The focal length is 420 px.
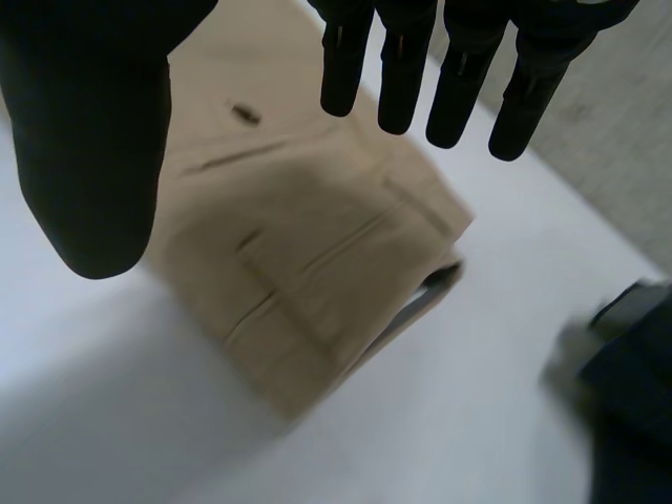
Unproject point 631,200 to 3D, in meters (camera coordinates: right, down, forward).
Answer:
(0.390, -0.063, 0.535)

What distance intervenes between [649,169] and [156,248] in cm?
58.9

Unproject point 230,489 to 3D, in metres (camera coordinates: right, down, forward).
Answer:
(-0.034, 0.081, 0.138)

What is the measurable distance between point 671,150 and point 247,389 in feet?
1.91

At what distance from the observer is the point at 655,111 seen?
49.3 centimetres

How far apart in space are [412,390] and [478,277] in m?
0.12

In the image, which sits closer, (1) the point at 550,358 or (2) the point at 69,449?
(2) the point at 69,449

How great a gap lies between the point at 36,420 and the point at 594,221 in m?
0.60

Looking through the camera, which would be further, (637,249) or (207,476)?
(637,249)

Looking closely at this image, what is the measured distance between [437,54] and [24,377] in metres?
0.65

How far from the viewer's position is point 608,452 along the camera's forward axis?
22.9 cm

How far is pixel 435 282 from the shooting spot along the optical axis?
0.866 ft

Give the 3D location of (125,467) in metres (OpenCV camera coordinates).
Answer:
(-0.064, 0.068, 0.127)

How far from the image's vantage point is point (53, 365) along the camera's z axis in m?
0.14

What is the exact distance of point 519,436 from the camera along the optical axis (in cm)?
21.9

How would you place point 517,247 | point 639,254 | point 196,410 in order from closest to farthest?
point 196,410 < point 517,247 < point 639,254

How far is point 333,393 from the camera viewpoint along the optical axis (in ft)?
0.59

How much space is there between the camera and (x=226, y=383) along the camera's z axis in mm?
160

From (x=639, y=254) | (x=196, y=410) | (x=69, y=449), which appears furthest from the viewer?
(x=639, y=254)

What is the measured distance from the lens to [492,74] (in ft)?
1.92

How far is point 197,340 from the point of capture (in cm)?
16.5

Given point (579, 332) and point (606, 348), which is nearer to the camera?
point (606, 348)

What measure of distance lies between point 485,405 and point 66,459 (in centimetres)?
19.0
